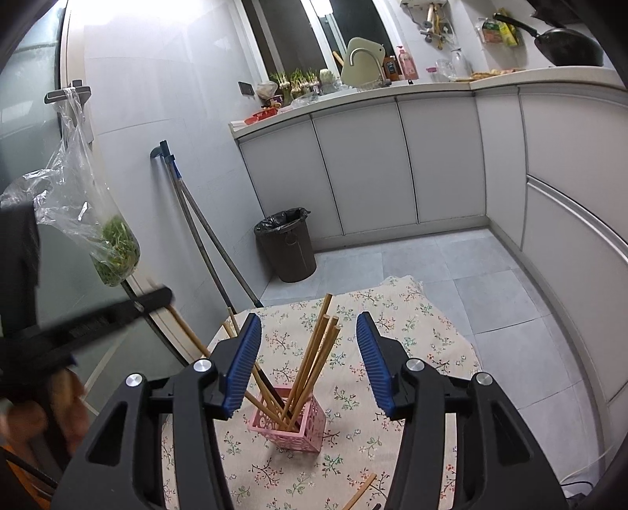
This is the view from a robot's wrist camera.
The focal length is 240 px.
The distance from the camera to the floral cloth at pixel x=428, y=353 comes out to 362 millimetres.
Looking through the camera, the spot at pixel x=105, y=227 is about 276 millimetres away.
Seen from the camera, the dark bin at pixel x=289, y=245 lies at a depth of 1096 millimetres.
Ranking the spot at pixel x=363, y=392 and the pink openwork holder at pixel x=291, y=426 by depth, the farther comes out as the spot at pixel x=363, y=392.
Between the spot at pixel x=172, y=141 and the spot at pixel x=285, y=313, the one closer to the camera is the spot at pixel x=285, y=313.
